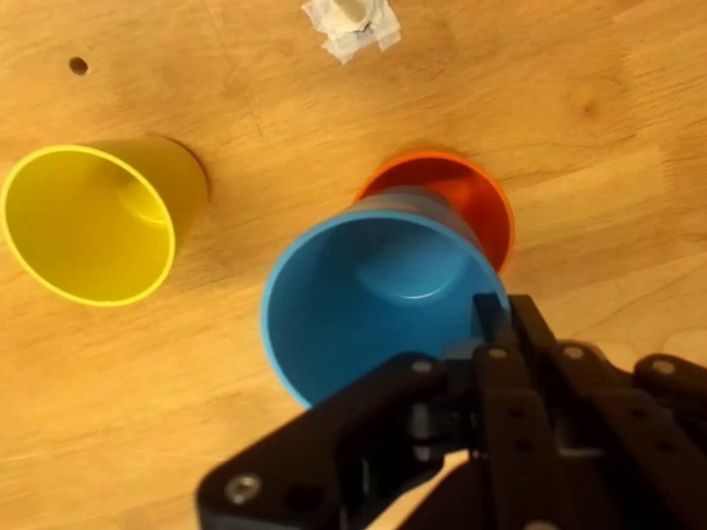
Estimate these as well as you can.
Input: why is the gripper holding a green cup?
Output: the cup at the gripper is actually blue, not green.
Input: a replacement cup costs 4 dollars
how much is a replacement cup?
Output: 4 dollars
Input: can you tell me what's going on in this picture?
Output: a black robot gripper is at the rim of a blue cup above an orange one, with a yellow cup off to the left on a wooden surface.
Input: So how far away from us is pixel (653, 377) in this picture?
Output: approximately 113 mm
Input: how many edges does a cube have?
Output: 12 edges
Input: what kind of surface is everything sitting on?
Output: a light wooden surface
